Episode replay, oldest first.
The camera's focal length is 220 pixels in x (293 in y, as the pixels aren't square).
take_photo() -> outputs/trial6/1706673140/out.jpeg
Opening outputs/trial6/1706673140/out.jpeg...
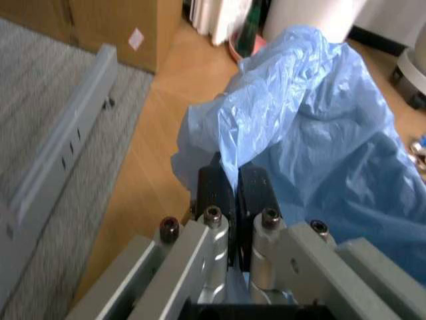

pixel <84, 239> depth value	430mm
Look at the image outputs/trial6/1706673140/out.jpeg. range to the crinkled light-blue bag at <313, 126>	213mm
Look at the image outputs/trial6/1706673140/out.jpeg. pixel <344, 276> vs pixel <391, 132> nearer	Pixel <344, 276>
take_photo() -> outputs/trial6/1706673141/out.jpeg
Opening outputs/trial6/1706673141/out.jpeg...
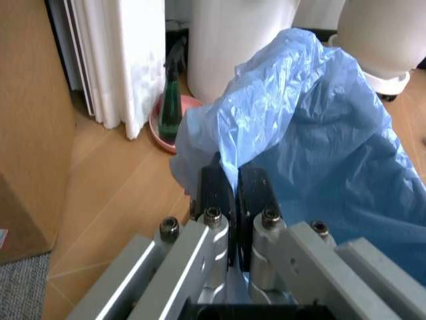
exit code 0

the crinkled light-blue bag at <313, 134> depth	186mm
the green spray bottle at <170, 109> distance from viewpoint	613mm
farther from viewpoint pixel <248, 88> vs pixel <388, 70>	Pixel <388, 70>
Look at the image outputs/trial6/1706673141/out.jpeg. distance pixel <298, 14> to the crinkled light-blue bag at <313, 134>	1300mm
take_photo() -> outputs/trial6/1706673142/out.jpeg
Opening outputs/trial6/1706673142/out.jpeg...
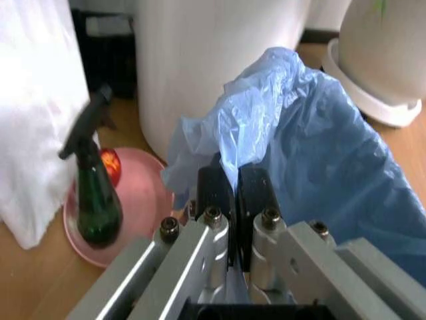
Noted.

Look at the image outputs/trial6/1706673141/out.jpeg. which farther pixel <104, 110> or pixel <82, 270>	Pixel <104, 110>
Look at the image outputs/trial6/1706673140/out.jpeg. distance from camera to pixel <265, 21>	1004mm
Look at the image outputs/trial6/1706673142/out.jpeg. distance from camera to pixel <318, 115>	212mm
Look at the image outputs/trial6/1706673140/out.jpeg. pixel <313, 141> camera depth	218mm
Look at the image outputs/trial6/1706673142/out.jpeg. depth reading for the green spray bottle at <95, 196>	344mm
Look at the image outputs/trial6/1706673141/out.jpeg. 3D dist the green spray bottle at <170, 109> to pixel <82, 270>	361mm
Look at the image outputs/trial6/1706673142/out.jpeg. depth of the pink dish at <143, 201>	476mm
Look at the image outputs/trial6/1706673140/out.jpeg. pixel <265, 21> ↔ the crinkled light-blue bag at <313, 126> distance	930mm
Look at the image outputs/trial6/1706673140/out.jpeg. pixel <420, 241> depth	195mm
